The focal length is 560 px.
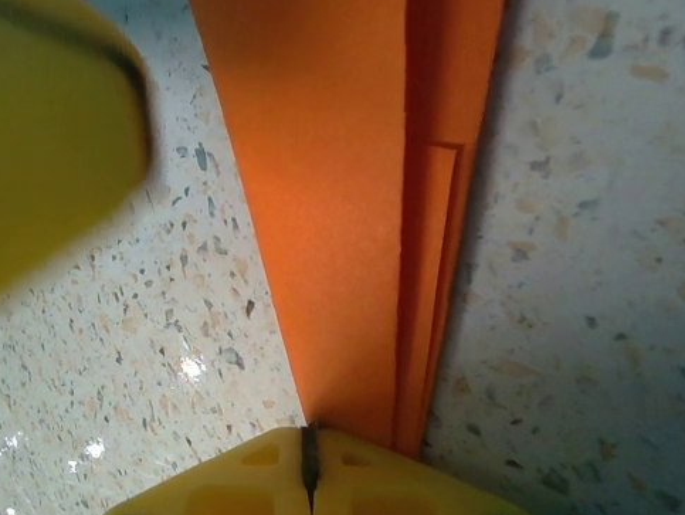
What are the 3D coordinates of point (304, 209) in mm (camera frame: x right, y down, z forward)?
(-6, -7, 79)

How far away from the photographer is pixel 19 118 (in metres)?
0.040

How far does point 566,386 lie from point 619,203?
2.3cm

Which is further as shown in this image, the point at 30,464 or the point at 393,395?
the point at 30,464

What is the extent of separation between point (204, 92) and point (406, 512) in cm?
7.6

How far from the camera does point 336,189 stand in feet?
0.244

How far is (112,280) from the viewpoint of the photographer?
13.0 cm

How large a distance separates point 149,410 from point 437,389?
3.10 inches

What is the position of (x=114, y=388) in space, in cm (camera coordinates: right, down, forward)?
(-5.8, 3.3, 13.8)

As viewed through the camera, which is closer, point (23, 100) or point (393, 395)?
point (23, 100)

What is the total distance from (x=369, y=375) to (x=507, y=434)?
2.0 cm

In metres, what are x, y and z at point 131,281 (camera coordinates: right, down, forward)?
(-0.049, 0.006, 0.125)

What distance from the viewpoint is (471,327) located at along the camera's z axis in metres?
0.074

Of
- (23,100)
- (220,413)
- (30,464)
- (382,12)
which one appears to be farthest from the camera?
(30,464)

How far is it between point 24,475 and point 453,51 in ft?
0.671

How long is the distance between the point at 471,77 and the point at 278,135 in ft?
0.090

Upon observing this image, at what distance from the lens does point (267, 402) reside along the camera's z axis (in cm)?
10.2

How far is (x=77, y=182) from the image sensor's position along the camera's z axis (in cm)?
4.6

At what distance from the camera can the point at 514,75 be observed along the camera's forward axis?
0.066 metres

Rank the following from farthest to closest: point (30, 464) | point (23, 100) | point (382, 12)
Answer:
point (30, 464) → point (382, 12) → point (23, 100)

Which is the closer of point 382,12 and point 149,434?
point 382,12

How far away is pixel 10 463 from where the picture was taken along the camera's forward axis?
0.196m

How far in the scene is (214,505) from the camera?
0.069 meters
